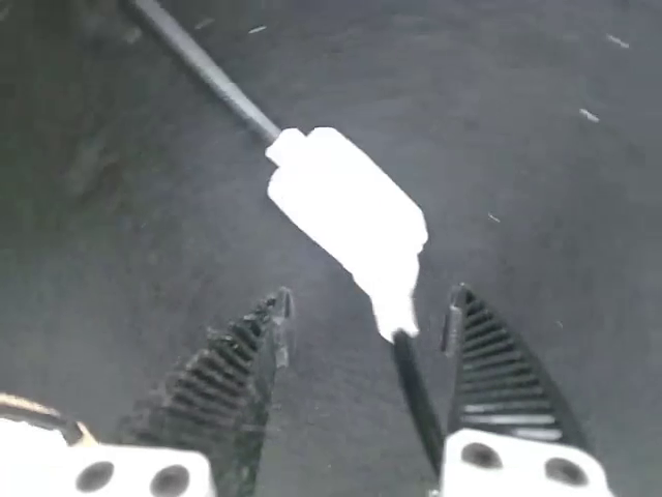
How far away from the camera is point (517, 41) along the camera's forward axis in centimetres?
14.9

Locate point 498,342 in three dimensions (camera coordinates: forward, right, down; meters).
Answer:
(0.103, 0.038, 0.022)

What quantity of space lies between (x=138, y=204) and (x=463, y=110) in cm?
12.0

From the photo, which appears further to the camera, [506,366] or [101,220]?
[101,220]

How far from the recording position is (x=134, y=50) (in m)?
0.150

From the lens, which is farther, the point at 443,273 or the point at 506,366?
the point at 443,273

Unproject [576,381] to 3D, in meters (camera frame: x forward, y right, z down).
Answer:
(0.209, 0.111, 0.062)

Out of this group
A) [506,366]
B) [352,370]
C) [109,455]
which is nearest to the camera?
[109,455]

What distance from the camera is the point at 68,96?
0.512ft

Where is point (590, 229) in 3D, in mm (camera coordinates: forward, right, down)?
(177, 99, -5)

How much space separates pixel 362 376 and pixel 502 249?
0.081m

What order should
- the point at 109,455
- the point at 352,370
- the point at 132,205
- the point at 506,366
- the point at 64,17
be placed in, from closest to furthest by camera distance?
the point at 109,455, the point at 506,366, the point at 64,17, the point at 132,205, the point at 352,370

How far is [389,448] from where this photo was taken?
0.226m

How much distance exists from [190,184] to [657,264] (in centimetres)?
18.1

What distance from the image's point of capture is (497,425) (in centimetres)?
8.4

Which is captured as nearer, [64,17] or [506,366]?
[506,366]

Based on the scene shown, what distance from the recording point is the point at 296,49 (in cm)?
15.0

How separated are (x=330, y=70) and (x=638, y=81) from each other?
10.1 centimetres

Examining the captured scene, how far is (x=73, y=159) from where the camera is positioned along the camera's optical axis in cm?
16.5

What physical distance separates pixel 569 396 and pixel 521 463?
0.164m

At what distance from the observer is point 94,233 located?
17.7cm

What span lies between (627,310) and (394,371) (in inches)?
3.87

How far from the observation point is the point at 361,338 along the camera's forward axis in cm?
19.8
